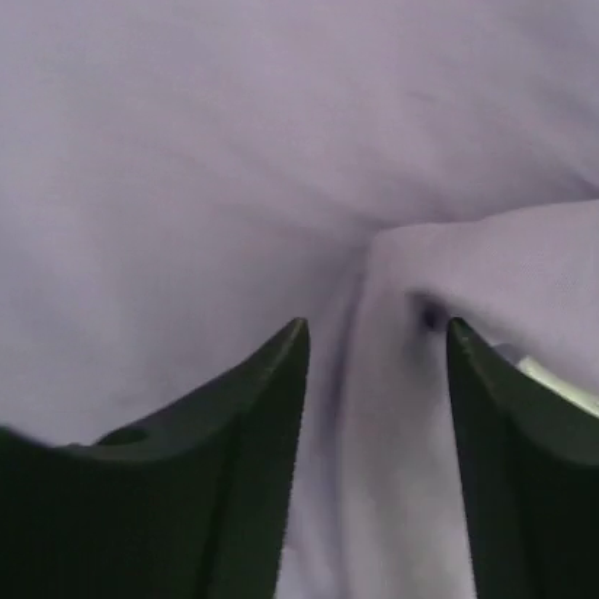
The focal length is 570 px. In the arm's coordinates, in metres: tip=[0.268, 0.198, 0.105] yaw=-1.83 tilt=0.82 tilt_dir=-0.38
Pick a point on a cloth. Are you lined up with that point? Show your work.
Cloth: pixel (211, 122)
Where the gripper would land if lowered straight down: (352, 289)
Gap right in the picture ≈ -0.056 m
Gap up in the picture ≈ 0.068 m
Picture right, in the arm's axes = (cos(yaw), sin(yaw)) = (cos(-1.83), sin(-1.83)) = (-0.256, -0.967)
Picture up, in the arm's axes = (-sin(yaw), cos(yaw)) = (0.967, -0.256)
Move = gap right * picture right + gap up * picture up = -0.056 * (-0.256, -0.967) + 0.068 * (0.967, -0.256) = (0.080, 0.037) m
Goal = tip + move = (0.268, 0.198) + (0.080, 0.037) = (0.348, 0.235) m
Distance to move = sqrt(0.080^2 + 0.037^2) = 0.088 m
Lined up (within 0.02 m)? 0.088 >= 0.02, so no
